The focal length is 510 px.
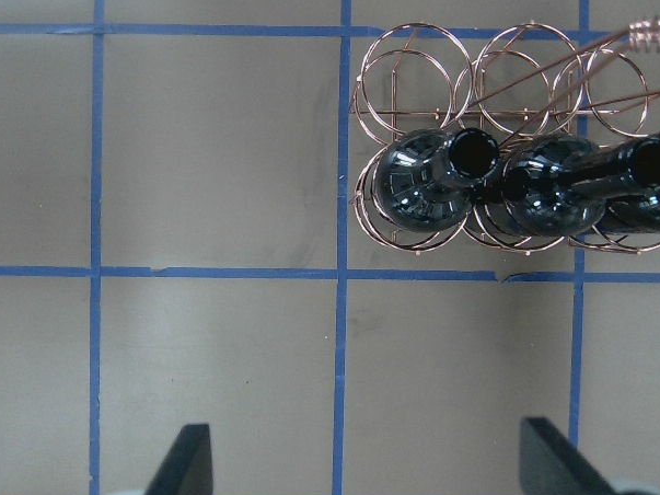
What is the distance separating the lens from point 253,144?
1.638 ft

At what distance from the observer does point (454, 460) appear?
51.6 centimetres

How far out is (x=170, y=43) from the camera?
493 millimetres

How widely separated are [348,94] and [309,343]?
0.822ft

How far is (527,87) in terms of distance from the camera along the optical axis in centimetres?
50.0

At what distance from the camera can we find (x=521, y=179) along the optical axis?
1.132ft

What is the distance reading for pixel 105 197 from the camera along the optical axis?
1.639 feet

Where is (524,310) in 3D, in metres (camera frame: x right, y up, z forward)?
(0.196, -0.063, 0.510)

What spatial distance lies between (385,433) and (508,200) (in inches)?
11.03

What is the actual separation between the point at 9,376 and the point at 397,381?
391mm

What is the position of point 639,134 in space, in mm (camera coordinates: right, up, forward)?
(308, 113, 501)

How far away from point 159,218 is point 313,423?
257 mm

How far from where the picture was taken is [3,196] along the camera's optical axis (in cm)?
49.8

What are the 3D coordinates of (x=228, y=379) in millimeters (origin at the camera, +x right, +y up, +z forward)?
(-102, -133, 510)

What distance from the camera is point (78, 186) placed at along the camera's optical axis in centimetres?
49.9

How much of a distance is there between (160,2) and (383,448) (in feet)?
1.627

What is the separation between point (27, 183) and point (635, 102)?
2.001 ft

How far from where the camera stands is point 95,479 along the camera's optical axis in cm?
51.2
